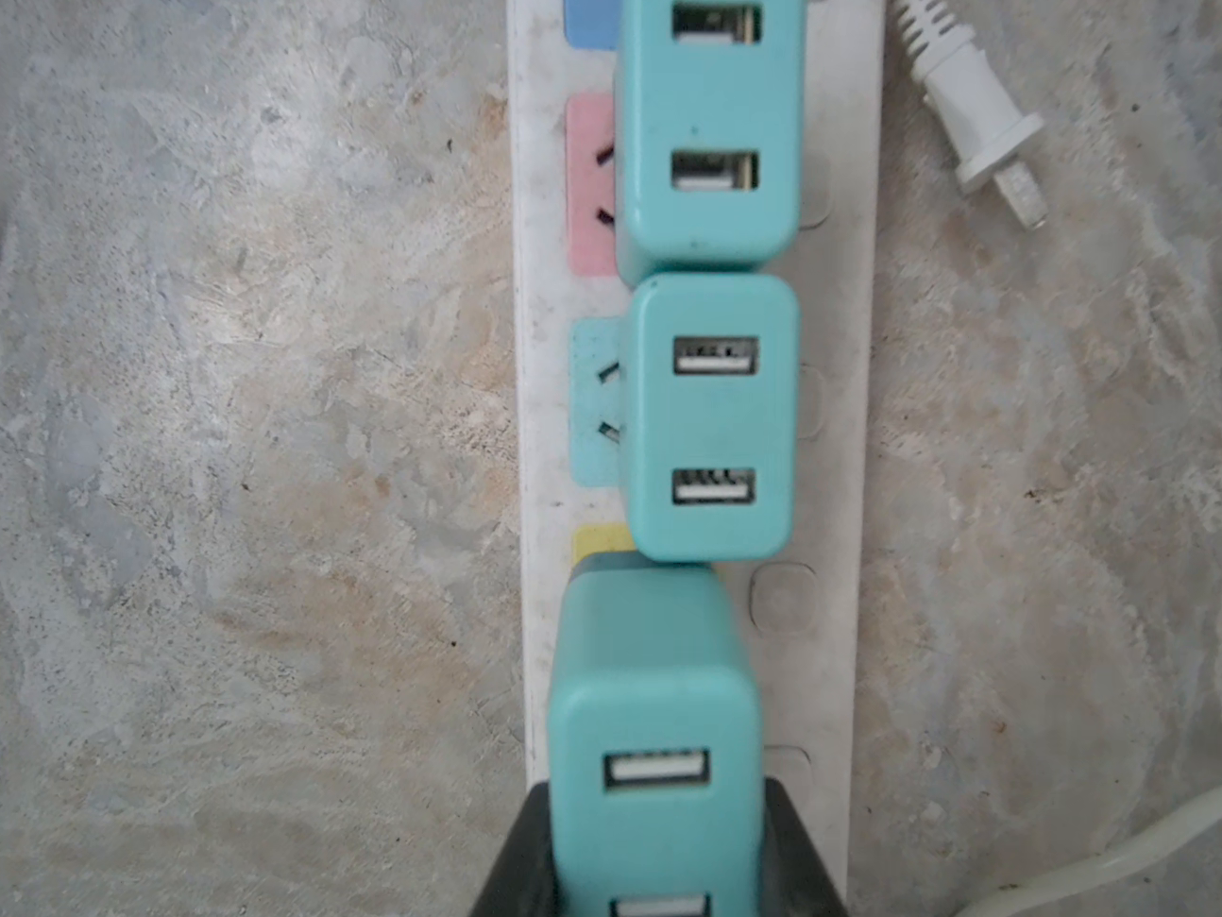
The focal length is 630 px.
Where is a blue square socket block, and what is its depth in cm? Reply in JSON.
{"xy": [651, 692], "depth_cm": 7.5}
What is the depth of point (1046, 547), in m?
0.19
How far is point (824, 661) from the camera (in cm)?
16.5
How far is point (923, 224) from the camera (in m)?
0.18
